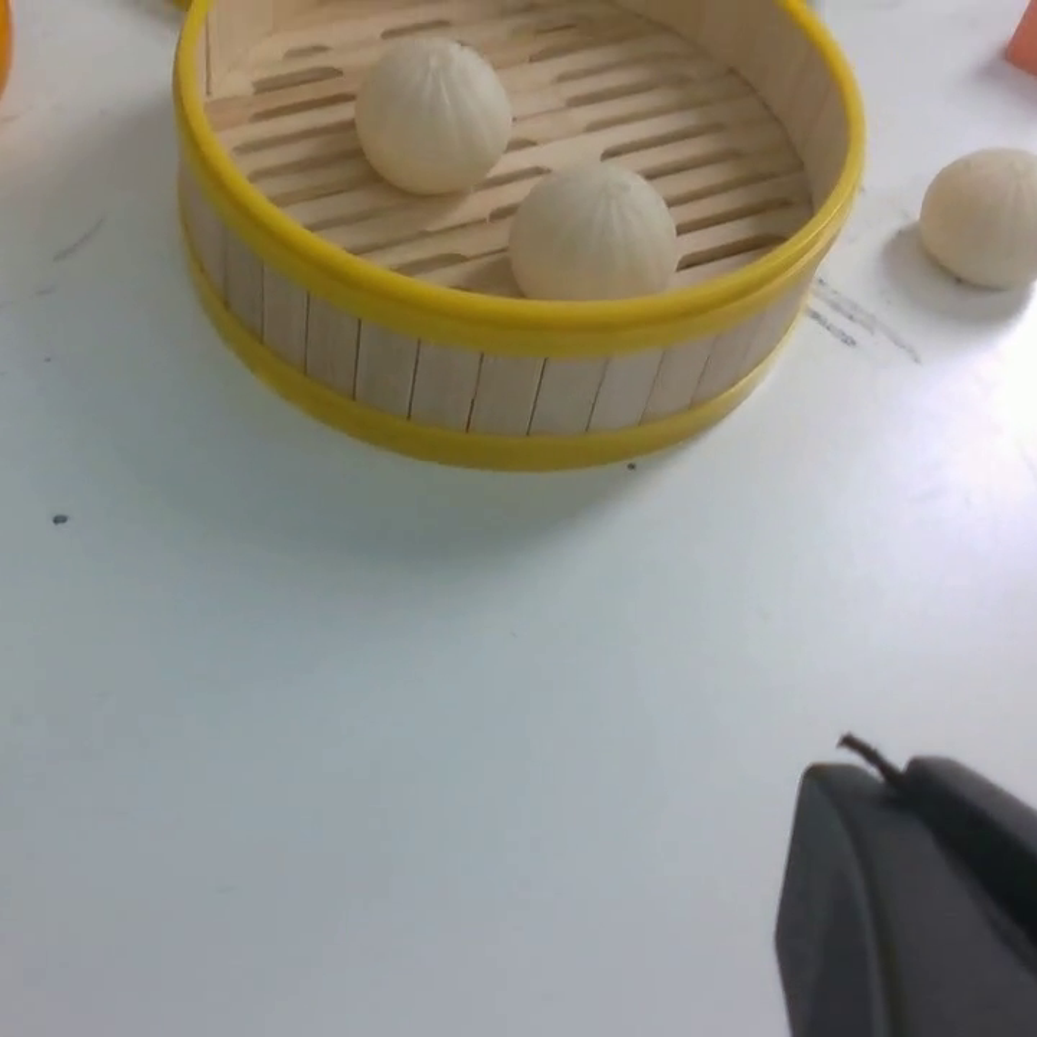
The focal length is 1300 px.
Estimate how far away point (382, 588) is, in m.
0.38
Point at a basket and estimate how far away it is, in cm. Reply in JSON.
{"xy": [520, 324], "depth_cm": 36.0}
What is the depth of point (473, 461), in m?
0.41
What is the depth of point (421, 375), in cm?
38.2
